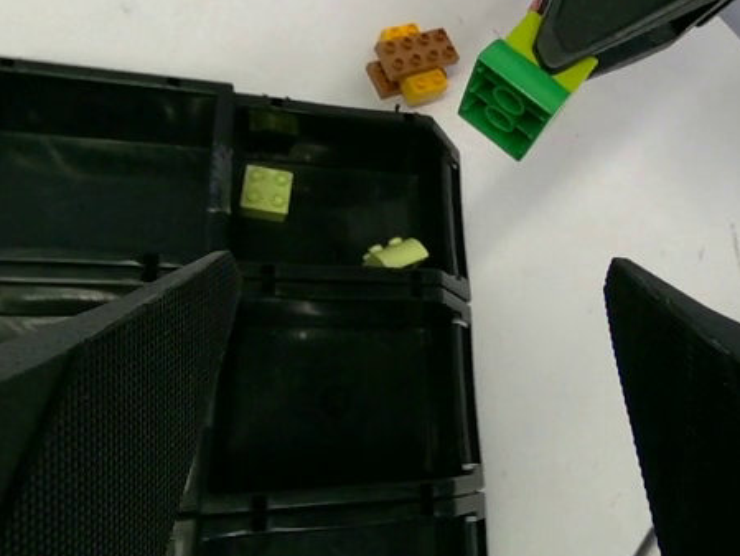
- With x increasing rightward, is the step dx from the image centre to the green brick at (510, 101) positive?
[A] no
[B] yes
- B
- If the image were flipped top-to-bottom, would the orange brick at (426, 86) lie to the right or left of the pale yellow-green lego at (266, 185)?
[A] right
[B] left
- A
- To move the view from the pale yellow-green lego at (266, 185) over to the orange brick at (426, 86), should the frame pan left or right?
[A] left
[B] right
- B
